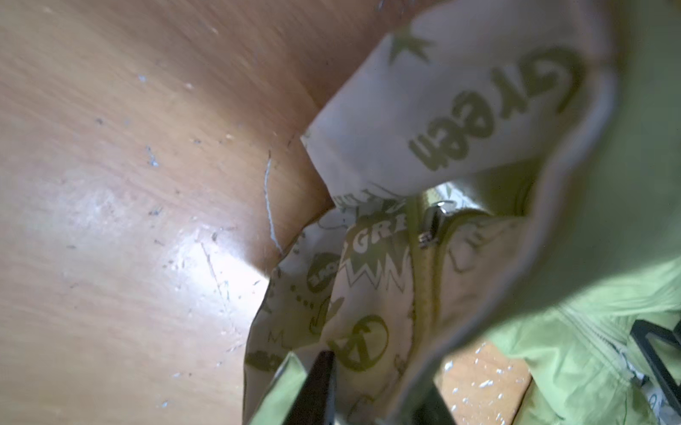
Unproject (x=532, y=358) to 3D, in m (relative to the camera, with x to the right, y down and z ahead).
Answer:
(0.182, 0.129, 0.260)

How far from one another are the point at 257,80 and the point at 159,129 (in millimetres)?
45

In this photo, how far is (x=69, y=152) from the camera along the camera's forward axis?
12.1 cm

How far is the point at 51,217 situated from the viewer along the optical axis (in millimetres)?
128

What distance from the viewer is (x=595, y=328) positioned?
0.829 ft

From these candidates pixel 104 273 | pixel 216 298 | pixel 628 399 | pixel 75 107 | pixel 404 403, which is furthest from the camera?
pixel 628 399

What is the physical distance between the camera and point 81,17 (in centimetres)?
10.8

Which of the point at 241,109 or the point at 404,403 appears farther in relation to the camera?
the point at 241,109

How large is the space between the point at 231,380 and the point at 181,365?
3.2 centimetres

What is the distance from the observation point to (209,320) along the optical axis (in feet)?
0.549

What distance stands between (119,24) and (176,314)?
12.4 cm

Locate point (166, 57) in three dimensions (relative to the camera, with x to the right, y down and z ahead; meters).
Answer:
(-0.067, -0.057, 0.118)

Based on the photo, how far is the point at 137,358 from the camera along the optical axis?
0.533 feet

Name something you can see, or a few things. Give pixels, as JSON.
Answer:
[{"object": "jacket", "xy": [654, 166]}, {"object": "metal zipper slider", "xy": [434, 218]}]

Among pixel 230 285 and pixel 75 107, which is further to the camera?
pixel 230 285

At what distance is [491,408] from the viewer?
1.058ft

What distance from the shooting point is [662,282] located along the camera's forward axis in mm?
206

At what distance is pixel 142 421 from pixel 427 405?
0.182 meters
